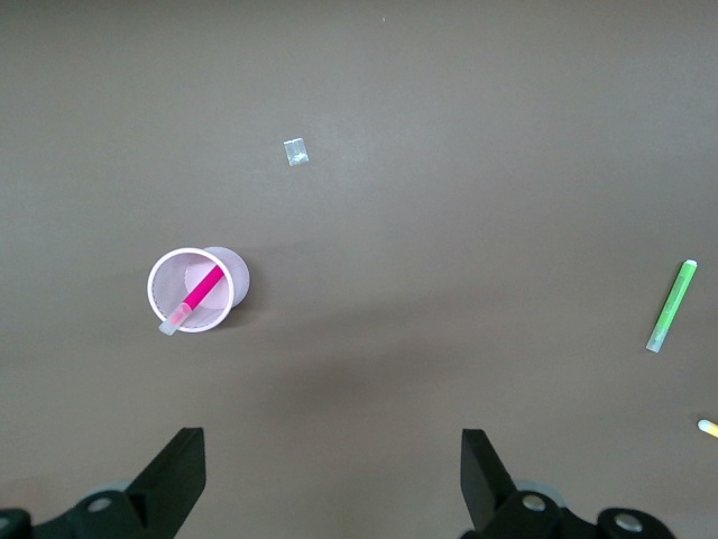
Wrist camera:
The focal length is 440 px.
Up-down offset from the TCP line to the small pale scrap near column 297, row 156, per the wrist camera in centimeters? Just the number. Positive means up.
+17.3
Is the pink marker located at the right of the gripper, in this picture?
No.
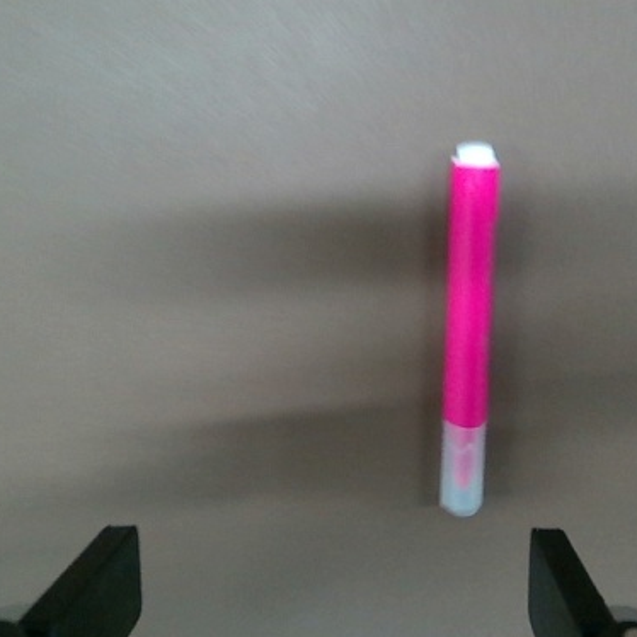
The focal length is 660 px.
Up-down offset from the TCP line to the pink marker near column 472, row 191, per the wrist camera in centimeters? Just the number. Count up as positive.
+9.0
Is the pink marker located at the right of the gripper, in this picture?
Yes.
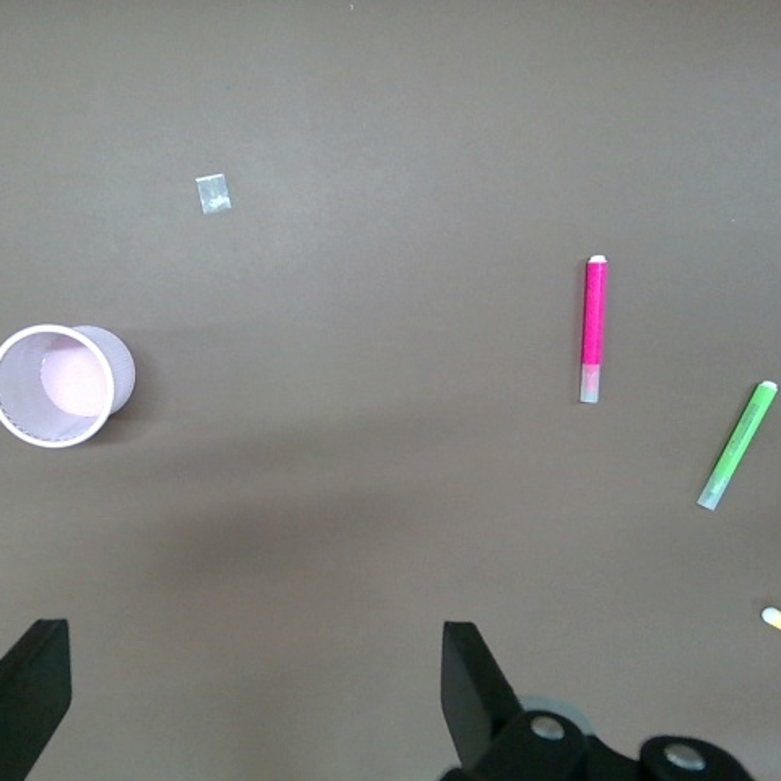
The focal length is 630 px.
Up-down offset from the TCP line to the small pale scrap near column 215, row 199, per the wrist camera in centimeters? Just the number. Count up as positive.
+19.6
Is the small pale scrap near column 215, row 199 located at the right of the gripper, in this picture?
No.
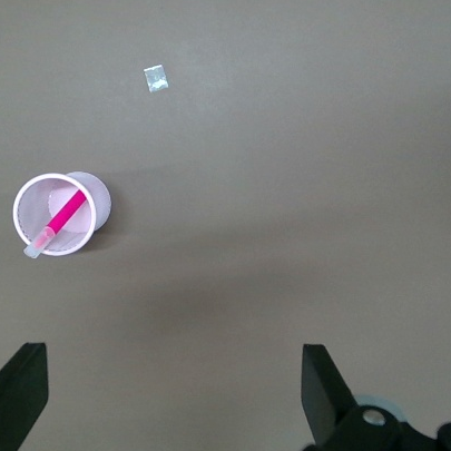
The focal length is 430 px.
Up-down offset from the TCP line to the small pale scrap, per the wrist camera in centimeters? Just the number. Positive means up.
+17.4
Is the pink marker located at the right of the gripper, in this picture?
No.
